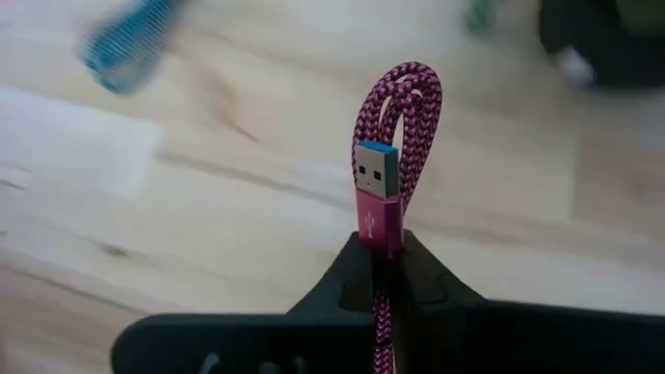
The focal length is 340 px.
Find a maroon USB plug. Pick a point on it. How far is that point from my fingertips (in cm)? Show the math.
Where the fingertips would meet: pixel (369, 244), depth ≈ 10.9 cm
Maroon USB plug: pixel (377, 156), depth ≈ 8.4 cm
Ahead = object depth - fingertip depth = 8.4 - 10.9 = -2.5 cm
Right of the fingertips ≈ 0.0 cm
Down from the fingertips ≈ -2.6 cm
Straight-line distance = sqrt(ahead^2 + right^2 + down^2) = sqrt((-2.5)^2 + 0.0^2 + (-2.6)^2) = 3.6 cm
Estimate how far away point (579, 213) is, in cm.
15.2
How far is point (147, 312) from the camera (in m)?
0.166
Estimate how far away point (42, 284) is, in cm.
17.4
